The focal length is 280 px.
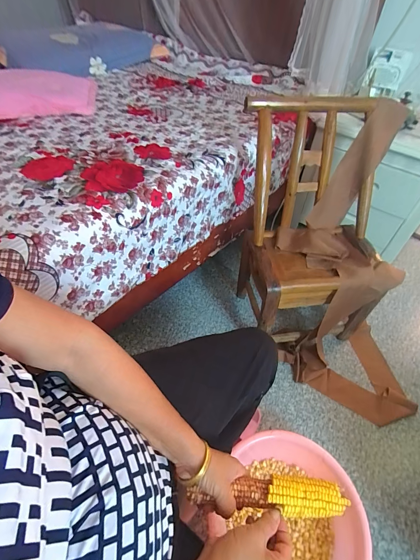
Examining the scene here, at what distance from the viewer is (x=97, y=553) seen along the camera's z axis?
0.731 feet

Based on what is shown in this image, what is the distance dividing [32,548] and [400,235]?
3.996 feet

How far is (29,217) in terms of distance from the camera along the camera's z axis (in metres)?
0.554

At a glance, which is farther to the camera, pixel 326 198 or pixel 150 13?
pixel 150 13

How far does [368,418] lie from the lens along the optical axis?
76.5cm

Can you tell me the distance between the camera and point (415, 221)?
996 millimetres

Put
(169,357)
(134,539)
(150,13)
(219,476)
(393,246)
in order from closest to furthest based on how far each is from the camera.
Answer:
(134,539) → (219,476) → (169,357) → (393,246) → (150,13)

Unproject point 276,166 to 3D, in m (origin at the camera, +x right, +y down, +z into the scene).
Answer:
(0.236, -0.393, 1.009)

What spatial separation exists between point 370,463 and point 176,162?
0.921 metres

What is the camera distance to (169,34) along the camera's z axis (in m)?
1.408

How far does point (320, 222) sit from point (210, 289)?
1.510 feet

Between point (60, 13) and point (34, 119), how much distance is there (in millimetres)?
1342

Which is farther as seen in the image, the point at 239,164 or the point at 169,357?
the point at 239,164

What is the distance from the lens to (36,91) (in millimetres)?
950

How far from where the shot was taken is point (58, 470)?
22.7 centimetres

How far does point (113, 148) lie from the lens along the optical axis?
785 mm

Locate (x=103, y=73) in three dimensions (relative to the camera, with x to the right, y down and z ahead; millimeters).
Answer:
(-447, -861, 1233)

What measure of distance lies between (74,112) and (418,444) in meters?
1.406

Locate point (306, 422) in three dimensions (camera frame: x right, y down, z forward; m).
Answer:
(0.271, 0.401, 0.752)

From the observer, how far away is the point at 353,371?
865 millimetres

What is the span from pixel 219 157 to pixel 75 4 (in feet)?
5.533

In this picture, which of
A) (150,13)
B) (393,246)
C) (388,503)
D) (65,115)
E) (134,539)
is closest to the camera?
(134,539)
